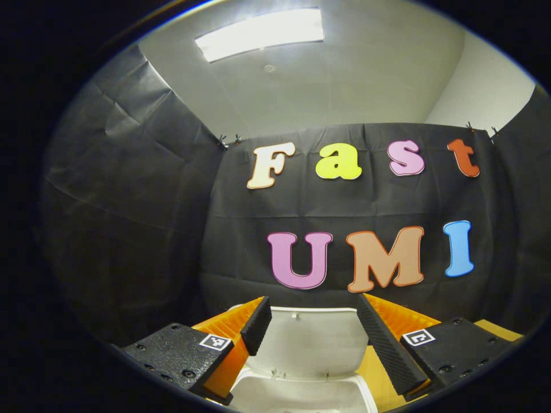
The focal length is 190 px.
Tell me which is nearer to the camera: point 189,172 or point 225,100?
point 189,172

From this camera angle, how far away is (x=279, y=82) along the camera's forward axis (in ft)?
4.60

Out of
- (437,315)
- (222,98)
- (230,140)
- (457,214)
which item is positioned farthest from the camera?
(222,98)

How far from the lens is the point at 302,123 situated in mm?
1985

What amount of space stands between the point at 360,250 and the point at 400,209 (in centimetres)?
27.2

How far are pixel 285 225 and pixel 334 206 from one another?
0.809ft

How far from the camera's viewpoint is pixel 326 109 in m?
1.71

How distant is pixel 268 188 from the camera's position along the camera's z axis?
0.95 meters

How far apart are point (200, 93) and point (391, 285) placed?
2.41 metres

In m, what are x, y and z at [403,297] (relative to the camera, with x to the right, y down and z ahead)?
(0.499, 0.433, 0.516)

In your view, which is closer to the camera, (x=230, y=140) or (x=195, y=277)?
(x=195, y=277)

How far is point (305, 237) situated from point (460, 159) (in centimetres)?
94.5

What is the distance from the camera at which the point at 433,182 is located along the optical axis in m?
0.59

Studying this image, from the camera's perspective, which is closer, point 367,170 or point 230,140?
point 367,170

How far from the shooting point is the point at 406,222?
61.2 cm

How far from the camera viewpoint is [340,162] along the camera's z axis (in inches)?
32.93

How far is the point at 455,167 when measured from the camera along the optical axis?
544mm

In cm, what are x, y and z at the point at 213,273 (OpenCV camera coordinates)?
(-35.8, 41.1, 89.9)

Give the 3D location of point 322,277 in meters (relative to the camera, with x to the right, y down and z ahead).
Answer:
(0.191, 0.349, 0.700)

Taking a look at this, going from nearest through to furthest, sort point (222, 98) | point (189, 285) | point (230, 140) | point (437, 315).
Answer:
point (437, 315)
point (189, 285)
point (230, 140)
point (222, 98)

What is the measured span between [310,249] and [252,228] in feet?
1.03

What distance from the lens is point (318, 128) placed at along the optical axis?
0.97 metres

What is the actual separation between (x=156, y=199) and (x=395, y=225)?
1.02 m
